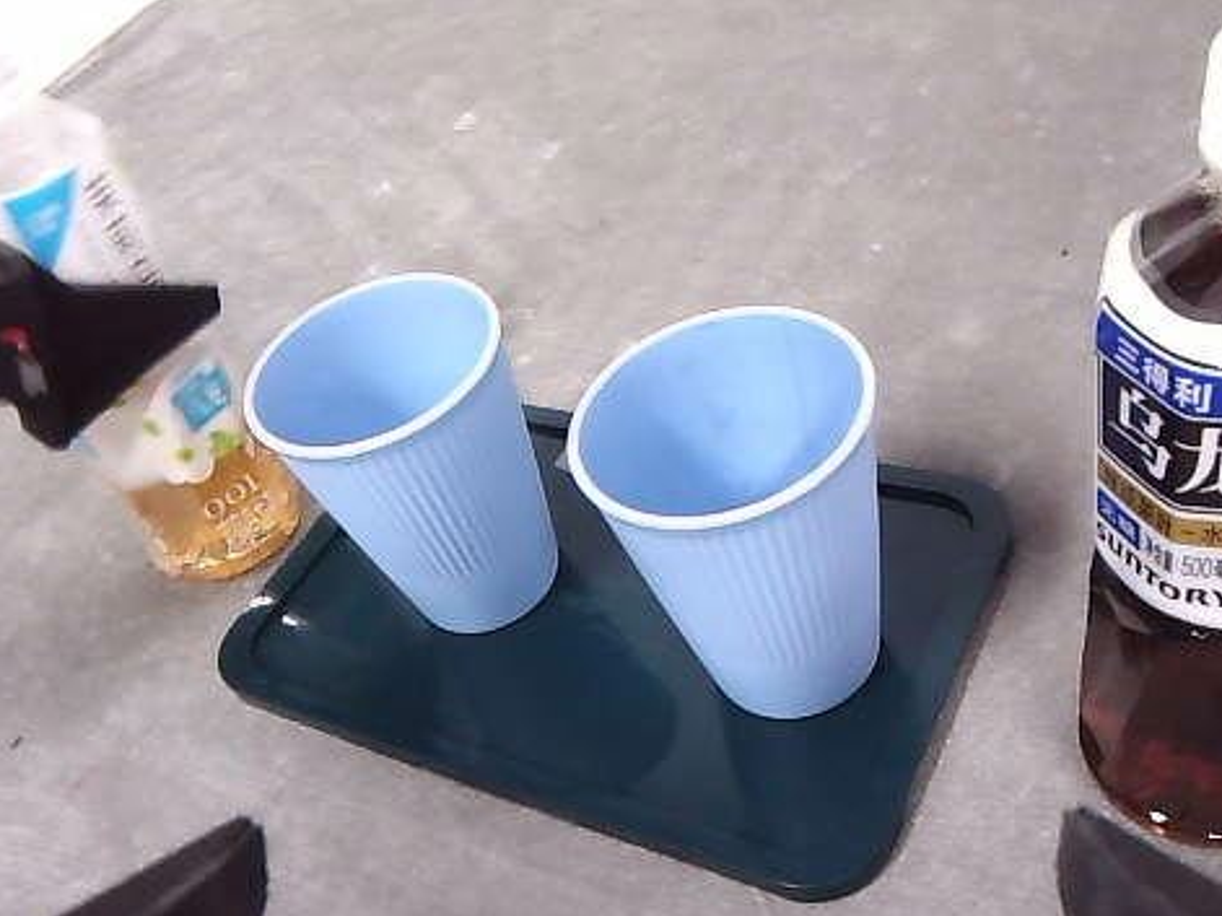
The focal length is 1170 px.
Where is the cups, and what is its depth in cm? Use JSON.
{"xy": [395, 447], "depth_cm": 33.9}
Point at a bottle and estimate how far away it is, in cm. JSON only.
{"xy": [203, 496], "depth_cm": 44.4}
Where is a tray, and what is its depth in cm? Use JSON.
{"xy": [668, 782], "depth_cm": 35.8}
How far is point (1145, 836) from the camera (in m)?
0.316
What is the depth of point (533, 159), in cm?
62.4
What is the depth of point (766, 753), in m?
0.356
